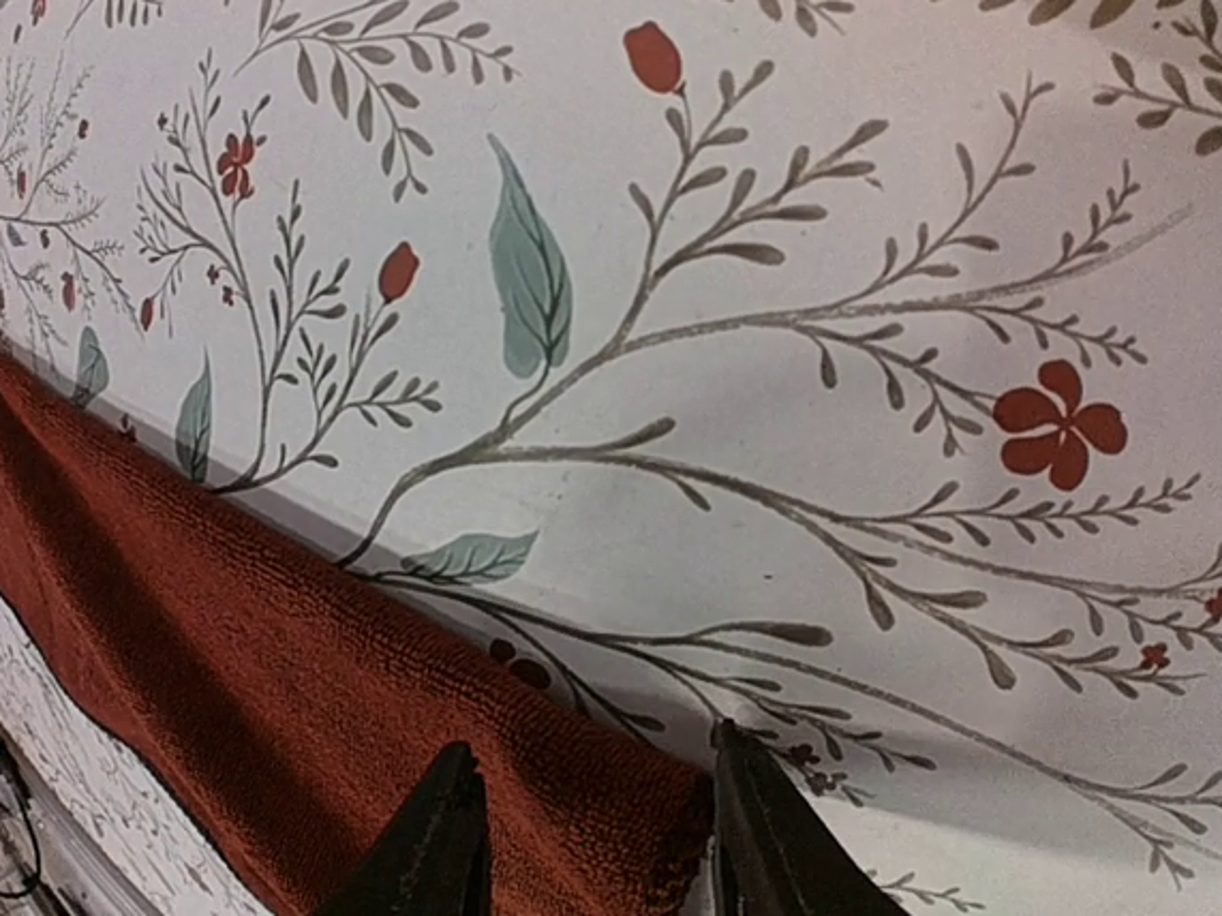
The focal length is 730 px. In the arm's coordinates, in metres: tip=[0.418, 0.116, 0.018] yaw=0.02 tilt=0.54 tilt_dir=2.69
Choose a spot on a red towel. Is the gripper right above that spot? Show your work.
Red towel: pixel (289, 700)
Going straight down, the gripper lands at: (629, 734)
Gap right in the picture ≈ -0.079 m
Gap up in the picture ≈ -0.021 m, ignoring height (the point only appears above the landing spot because of the viewpoint)
Picture right, in the arm's axes = (cos(yaw), sin(yaw)) = (cos(0.02), sin(0.02)) = (1.000, 0.020)
Picture up, in the arm's axes = (-sin(yaw), cos(yaw)) = (-0.020, 1.000)
Move = gap right × picture right + gap up × picture up = -0.079 × (1.000, 0.020) + (-0.021) × (-0.020, 1.000) = (-0.079, -0.023) m
New position = tip + move = (0.418, 0.116) + (-0.079, -0.023) = (0.339, 0.093) m
Distance to move = √((-0.079)² + (-0.023)²) = 0.082 m
Lined up (within 0.02 m)? 0.082 ≥ 0.02, so no
